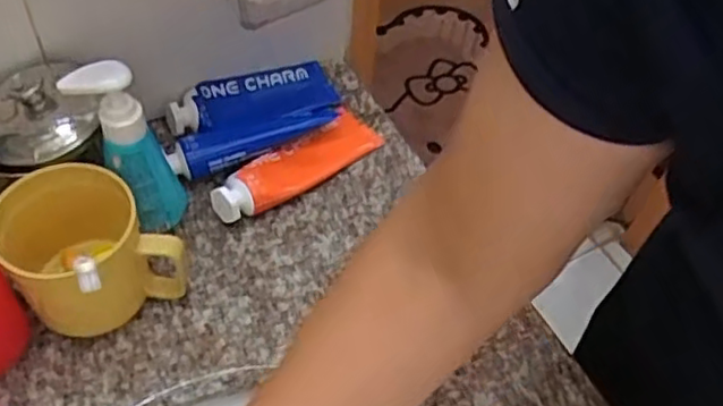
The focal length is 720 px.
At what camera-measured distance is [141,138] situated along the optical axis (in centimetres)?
47.0

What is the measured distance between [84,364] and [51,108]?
0.565 feet

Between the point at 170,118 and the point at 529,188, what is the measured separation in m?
0.389

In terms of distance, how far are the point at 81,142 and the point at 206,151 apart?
0.105 m

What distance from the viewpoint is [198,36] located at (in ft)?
1.937

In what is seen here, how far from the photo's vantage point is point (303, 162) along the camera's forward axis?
57.9 centimetres

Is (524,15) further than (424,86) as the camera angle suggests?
No

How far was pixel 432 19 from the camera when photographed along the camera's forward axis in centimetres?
191.6

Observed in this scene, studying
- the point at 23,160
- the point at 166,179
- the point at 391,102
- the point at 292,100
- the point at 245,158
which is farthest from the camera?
the point at 391,102

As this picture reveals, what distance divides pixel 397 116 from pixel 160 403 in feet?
4.326

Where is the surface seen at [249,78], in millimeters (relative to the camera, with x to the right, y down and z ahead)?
(-96, -107, 623)

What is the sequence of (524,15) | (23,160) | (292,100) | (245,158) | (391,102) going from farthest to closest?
(391,102) → (292,100) → (245,158) → (23,160) → (524,15)

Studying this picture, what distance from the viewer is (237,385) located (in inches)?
19.01

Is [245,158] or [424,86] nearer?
[245,158]

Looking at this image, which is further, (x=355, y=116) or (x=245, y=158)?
(x=355, y=116)

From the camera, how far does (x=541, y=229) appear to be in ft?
1.049

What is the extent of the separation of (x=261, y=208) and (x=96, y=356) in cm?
15.6

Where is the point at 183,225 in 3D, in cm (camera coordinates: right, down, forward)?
(-13.5, 1.7, 54.8)

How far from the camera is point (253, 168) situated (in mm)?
558

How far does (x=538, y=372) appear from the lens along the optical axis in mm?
496

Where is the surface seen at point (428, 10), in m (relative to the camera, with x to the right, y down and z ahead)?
(0.180, -0.513, 1.931)

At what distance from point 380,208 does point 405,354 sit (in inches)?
8.25

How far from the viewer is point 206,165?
559mm
